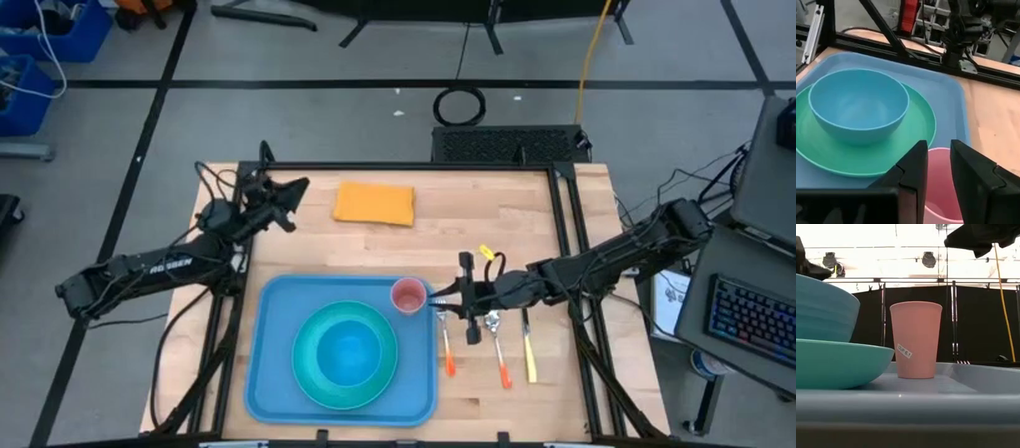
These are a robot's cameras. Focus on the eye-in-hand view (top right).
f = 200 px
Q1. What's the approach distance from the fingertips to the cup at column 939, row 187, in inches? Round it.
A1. About 5 inches.

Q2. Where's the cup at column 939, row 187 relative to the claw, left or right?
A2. Right.

